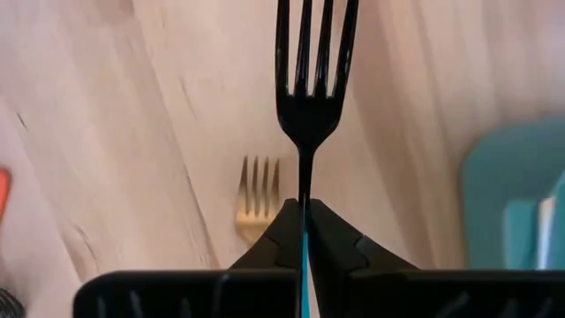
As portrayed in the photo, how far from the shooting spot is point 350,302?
0.061m

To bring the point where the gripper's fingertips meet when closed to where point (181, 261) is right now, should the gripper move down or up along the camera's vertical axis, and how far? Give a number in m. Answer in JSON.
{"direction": "down", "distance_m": 0.047}

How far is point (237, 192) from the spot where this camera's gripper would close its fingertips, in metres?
0.079

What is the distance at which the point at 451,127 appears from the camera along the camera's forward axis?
0.580ft

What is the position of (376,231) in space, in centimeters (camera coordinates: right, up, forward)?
(6.2, -4.7, 18.5)

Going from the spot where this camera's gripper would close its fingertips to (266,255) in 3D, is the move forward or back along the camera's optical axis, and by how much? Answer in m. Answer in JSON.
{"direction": "back", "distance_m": 0.046}

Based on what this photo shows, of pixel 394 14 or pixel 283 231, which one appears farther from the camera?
pixel 394 14

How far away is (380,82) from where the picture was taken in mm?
172

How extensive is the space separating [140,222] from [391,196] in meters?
0.159

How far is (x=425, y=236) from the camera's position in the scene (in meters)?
0.186

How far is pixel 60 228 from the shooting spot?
179 mm

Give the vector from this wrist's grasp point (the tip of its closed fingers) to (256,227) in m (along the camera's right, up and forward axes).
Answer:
(-0.026, -0.024, 0.072)

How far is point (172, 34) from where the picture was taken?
165 millimetres

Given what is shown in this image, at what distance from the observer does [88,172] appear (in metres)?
0.175

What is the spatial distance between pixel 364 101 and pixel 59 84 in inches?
7.14

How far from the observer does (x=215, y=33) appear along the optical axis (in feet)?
0.544

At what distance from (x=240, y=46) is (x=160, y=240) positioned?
130mm

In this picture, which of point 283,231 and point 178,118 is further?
point 178,118

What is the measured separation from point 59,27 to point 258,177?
14.4cm

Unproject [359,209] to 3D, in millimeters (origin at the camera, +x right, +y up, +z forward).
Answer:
(50, -32, 182)

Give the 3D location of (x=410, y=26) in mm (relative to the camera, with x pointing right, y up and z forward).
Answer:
(76, 78, 168)

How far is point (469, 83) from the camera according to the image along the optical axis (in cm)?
17.3

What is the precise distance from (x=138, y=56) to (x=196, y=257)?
128 mm

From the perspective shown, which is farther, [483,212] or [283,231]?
[483,212]
